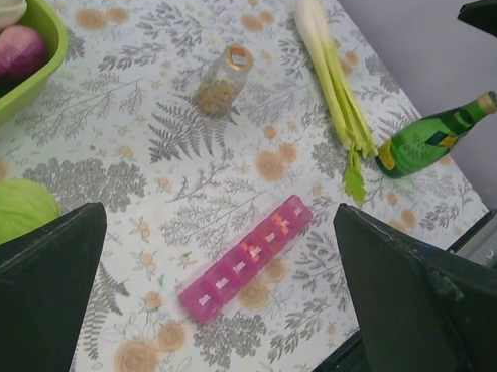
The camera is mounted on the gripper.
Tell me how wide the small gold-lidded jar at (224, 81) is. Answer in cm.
4.6cm
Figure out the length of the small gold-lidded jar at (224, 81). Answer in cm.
9.9cm
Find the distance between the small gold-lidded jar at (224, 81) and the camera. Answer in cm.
48.5cm
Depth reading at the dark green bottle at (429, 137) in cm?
54.5cm
